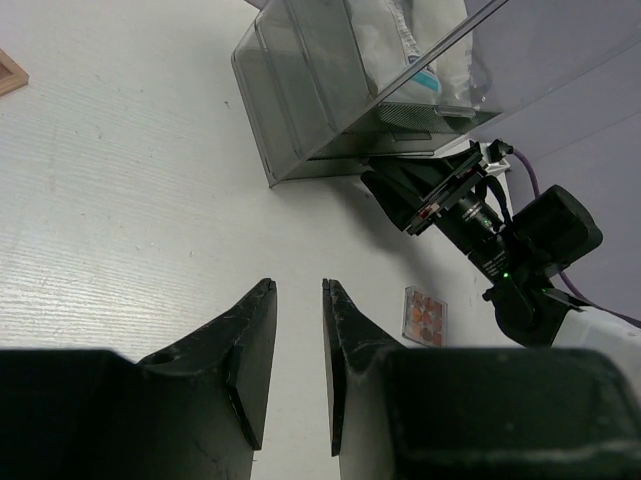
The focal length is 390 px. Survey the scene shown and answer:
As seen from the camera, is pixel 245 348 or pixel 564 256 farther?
pixel 564 256

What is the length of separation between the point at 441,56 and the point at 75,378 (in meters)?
0.455

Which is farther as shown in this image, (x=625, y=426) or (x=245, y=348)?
(x=245, y=348)

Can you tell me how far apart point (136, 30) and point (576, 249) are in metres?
0.469

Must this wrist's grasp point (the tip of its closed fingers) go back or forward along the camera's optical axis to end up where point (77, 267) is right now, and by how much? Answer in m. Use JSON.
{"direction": "forward", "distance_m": 0.145}

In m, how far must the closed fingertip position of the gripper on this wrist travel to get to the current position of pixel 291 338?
0.248

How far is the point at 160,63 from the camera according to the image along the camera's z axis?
392 millimetres

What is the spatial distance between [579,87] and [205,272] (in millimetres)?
657

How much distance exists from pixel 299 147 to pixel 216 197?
0.309ft

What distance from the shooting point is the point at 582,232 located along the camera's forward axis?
345mm

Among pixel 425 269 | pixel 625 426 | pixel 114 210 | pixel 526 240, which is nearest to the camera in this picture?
pixel 625 426

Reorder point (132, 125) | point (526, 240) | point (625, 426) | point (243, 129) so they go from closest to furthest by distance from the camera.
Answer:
point (625, 426)
point (132, 125)
point (526, 240)
point (243, 129)

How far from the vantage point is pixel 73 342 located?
27.8 cm

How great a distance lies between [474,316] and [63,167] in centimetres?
53.6

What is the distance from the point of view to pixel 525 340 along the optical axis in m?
0.383

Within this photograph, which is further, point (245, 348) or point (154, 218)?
point (154, 218)

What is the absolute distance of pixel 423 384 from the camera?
33 mm

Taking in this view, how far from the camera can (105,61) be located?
1.173ft

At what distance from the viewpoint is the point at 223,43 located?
450mm

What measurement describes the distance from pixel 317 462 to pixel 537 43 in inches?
19.89

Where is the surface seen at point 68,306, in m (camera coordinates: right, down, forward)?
(-0.178, 0.046, 0.283)

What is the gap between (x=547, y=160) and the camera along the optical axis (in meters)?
0.787

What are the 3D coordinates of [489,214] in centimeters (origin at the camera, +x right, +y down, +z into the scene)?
(18.3, -3.1, 40.7)

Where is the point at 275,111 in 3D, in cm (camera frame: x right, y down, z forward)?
(-3.8, -13.4, 39.8)

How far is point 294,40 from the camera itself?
0.362 meters

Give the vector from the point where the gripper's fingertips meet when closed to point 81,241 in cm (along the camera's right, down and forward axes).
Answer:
(-17.4, -1.9, 15.3)

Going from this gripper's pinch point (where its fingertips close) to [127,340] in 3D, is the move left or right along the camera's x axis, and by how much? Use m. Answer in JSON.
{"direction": "left", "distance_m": 0.137}
